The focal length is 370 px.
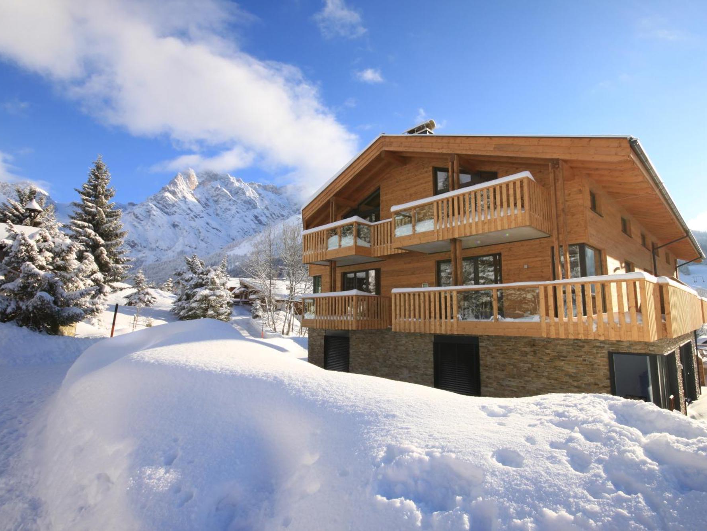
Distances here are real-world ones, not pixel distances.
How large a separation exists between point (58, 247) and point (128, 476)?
23.4 m

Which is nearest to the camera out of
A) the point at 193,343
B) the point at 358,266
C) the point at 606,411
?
the point at 606,411

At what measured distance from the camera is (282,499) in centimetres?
345

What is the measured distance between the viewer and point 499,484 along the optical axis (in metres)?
2.85

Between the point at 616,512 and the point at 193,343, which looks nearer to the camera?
the point at 616,512

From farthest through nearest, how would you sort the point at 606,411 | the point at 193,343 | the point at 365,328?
1. the point at 365,328
2. the point at 193,343
3. the point at 606,411

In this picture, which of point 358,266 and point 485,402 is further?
point 358,266

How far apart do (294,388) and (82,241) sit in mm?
32928

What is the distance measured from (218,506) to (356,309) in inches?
399

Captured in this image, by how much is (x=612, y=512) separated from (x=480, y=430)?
1303 mm

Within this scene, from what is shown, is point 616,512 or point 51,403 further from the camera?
point 51,403

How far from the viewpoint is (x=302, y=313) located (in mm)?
16899

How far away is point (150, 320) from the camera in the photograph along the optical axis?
39123mm

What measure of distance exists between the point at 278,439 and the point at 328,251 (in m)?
11.6

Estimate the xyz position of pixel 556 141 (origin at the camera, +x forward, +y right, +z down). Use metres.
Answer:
(9.61, 5.45, -3.33)

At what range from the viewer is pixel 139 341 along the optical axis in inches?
373

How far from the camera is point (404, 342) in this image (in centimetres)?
1289

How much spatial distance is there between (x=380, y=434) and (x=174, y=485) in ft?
7.10

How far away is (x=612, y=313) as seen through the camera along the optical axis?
748cm

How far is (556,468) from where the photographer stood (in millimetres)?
2953

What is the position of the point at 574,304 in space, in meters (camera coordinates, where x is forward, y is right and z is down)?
(8.15, 5.04, 0.88)

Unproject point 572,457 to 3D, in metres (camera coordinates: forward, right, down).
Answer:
(3.08, 1.89, 1.65)

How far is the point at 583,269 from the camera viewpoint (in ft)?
31.9
